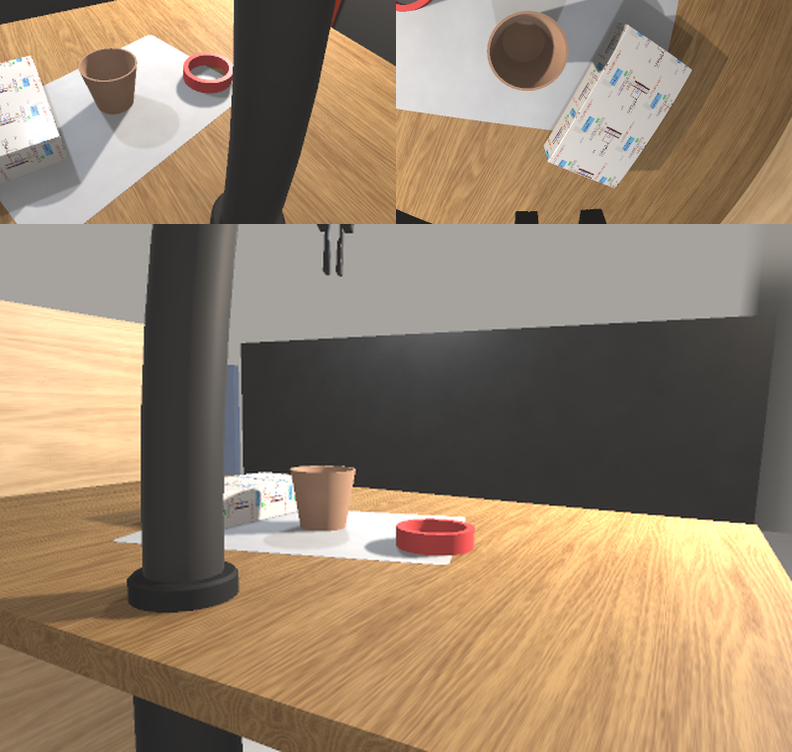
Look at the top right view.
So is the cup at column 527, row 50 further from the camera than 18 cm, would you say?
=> Yep.
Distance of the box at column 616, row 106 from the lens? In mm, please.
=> 396 mm.
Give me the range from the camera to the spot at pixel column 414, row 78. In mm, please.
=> 348 mm.
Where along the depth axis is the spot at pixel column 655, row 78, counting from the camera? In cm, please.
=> 39.7 cm.
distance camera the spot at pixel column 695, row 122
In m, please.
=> 0.512 m.
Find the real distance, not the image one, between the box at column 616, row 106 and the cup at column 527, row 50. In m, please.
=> 0.140 m.
